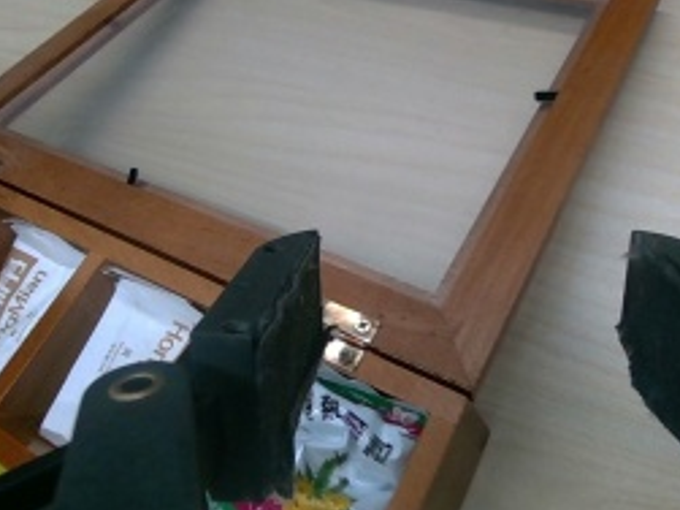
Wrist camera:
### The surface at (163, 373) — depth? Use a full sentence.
The distance from the camera to the surface at (163, 373) is 2.7 inches.

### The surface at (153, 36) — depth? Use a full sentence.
The distance from the camera to the surface at (153, 36) is 13.1 inches.

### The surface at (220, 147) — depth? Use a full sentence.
The distance from the camera to the surface at (220, 147) is 11.0 inches.

